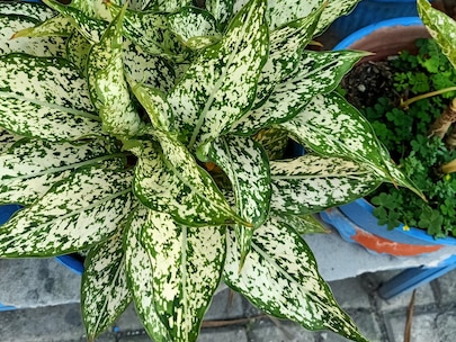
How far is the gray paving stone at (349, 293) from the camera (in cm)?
147.7
